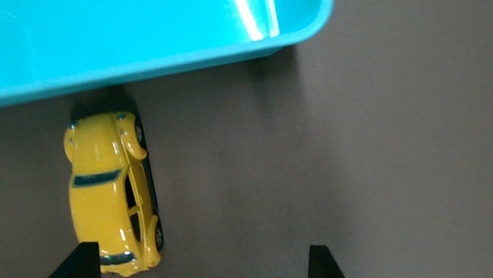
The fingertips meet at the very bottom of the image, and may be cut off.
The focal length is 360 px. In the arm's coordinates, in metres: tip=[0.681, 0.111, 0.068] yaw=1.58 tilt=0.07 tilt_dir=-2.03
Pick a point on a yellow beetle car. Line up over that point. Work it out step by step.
Yellow beetle car: pixel (113, 202)
Spot straight below the gripper: (218, 217)
Gap right in the image ≈ -0.058 m
Gap up in the image ≈ 0.019 m
Image right, in the arm's axes = (cos(yaw), sin(yaw)) = (cos(1.58), sin(1.58)) = (-0.009, 1.000)
Image up, in the arm's axes = (-sin(yaw), cos(yaw)) = (-1.000, -0.009)
Move = gap right · image right + gap up · image up = -0.058 · (-0.009, 1.000) + 0.019 · (-1.000, -0.009) = (-0.018, -0.058) m
New position = tip + move = (0.681, 0.111) + (-0.018, -0.058) = (0.663, 0.053) m
Length of the move = √((-0.018)² + (-0.058)²) = 0.061 m
Lined up before the move (within 0.02 m)? 0.061 ≥ 0.02, so no
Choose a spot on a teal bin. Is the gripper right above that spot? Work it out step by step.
Teal bin: pixel (62, 0)
Spot straight below the gripper: (218, 217)
Gap right in the image ≈ -0.100 m
Gap up in the image ≈ 0.145 m
Image right, in the arm's axes = (cos(yaw), sin(yaw)) = (cos(1.58), sin(1.58)) = (-0.009, 1.000)
Image up, in the arm's axes = (-sin(yaw), cos(yaw)) = (-1.000, -0.009)
Move = gap right · image right + gap up · image up = -0.100 · (-0.009, 1.000) + 0.145 · (-1.000, -0.009) = (-0.144, -0.101) m
New position = tip + move = (0.681, 0.111) + (-0.144, -0.101) = (0.537, 0.010) m
Length of the move = √((-0.144)² + (-0.101)²) = 0.176 m
Lined up (within 0.02 m)? 0.176 ≥ 0.02, so no
